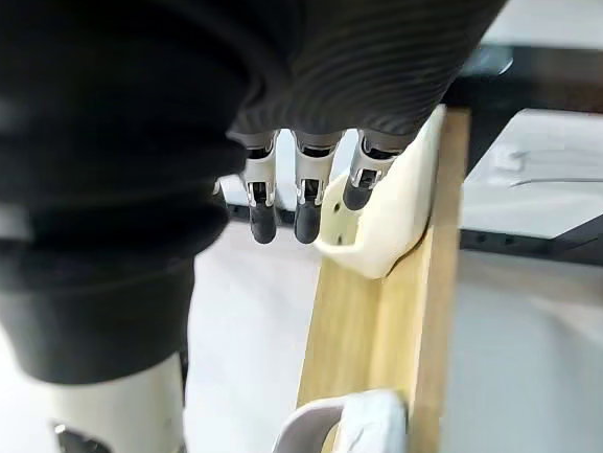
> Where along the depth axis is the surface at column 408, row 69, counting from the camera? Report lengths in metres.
0.058
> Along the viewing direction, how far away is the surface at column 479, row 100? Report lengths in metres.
0.152
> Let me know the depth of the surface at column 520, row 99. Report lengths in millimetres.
149
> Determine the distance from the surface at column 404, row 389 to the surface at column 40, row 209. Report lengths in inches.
5.6
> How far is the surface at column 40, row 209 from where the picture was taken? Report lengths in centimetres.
3.9
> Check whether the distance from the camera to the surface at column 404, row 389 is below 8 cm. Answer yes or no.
no
